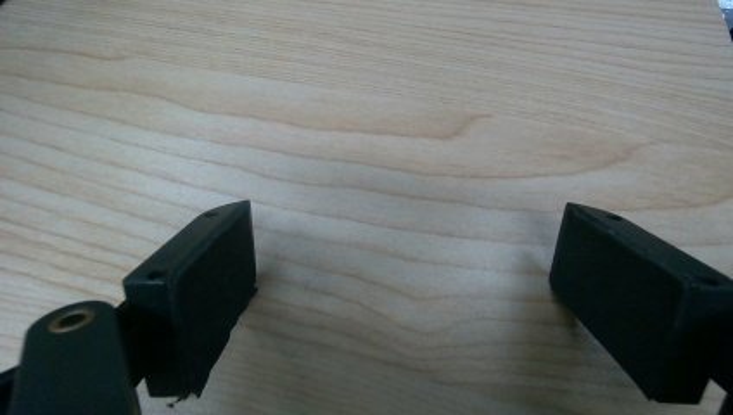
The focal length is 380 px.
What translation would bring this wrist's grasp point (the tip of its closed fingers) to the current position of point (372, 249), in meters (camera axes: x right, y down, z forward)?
(-0.007, 0.005, -0.007)

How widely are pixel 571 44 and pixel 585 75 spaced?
0.66 inches

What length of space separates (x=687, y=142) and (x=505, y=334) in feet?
0.302

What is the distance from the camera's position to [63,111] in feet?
0.427

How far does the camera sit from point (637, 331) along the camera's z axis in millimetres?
66

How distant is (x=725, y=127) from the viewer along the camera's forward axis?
0.125 m

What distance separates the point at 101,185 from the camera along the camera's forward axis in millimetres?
116

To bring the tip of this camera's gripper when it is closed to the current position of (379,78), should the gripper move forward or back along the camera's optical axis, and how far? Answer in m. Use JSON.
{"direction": "forward", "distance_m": 0.024}

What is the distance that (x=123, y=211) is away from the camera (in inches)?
4.39

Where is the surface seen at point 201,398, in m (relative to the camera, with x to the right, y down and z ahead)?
(-0.039, 0.045, 0.088)

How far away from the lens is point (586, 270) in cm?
7.8

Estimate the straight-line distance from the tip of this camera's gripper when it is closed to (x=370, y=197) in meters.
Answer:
0.012

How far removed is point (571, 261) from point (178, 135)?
0.397ft

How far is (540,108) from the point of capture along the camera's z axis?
12.9 centimetres

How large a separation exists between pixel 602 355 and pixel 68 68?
0.198m

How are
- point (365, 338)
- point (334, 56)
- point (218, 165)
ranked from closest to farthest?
point (365, 338) < point (218, 165) < point (334, 56)

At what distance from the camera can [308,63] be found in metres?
0.140

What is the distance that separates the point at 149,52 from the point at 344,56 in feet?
0.248

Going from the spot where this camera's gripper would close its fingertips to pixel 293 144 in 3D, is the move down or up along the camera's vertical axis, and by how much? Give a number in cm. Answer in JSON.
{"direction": "up", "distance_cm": 2.7}

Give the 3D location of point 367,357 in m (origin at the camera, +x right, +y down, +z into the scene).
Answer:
(0.000, 0.037, 0.092)

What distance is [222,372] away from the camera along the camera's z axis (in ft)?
0.297

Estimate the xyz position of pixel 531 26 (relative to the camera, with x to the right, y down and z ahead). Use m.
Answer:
(0.066, -0.072, 0.149)

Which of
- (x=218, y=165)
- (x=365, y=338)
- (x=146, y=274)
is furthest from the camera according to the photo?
(x=218, y=165)

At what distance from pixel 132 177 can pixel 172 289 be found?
0.248ft

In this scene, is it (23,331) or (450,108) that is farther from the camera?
(450,108)

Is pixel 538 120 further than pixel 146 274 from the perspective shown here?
Yes
